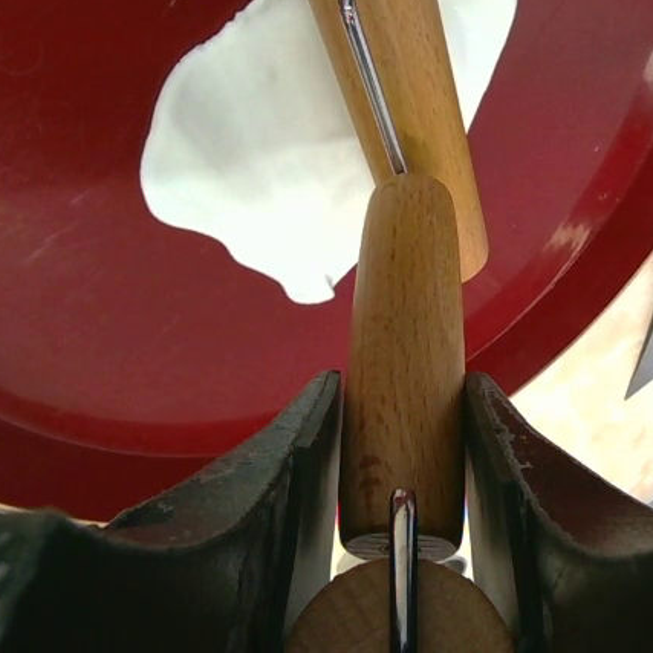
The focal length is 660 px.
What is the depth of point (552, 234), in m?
0.291
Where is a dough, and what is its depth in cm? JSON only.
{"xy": [256, 175], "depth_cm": 18.9}
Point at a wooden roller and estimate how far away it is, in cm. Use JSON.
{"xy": [399, 447], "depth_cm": 12.0}
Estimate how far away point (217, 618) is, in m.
0.054
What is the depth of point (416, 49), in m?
0.157
